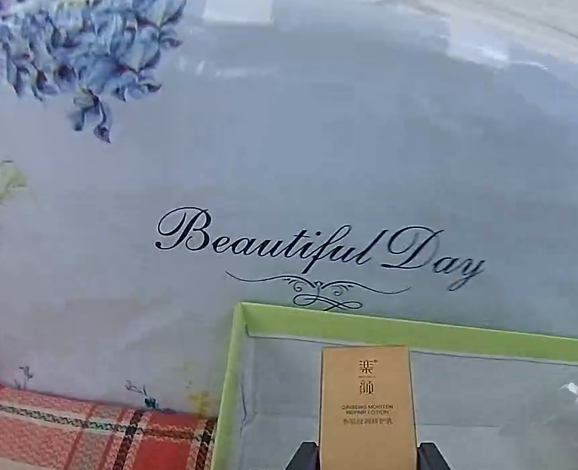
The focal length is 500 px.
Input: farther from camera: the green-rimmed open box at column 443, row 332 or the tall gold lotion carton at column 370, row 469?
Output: In terms of distance to the camera, between the green-rimmed open box at column 443, row 332 and the tall gold lotion carton at column 370, row 469 the larger belongs to the green-rimmed open box.
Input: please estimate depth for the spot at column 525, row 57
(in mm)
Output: The camera is separated from the spot at column 525, row 57 by 204 mm.
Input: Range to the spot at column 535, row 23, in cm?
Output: The spot at column 535, row 23 sits 21.4 cm from the camera.
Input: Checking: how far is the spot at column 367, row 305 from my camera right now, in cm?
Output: From where the picture was taken, the spot at column 367, row 305 is about 26.9 cm away.
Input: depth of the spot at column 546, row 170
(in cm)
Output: The distance between the lens and the spot at column 546, row 170 is 22.5 cm.
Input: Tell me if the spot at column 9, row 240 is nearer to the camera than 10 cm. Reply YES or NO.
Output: NO
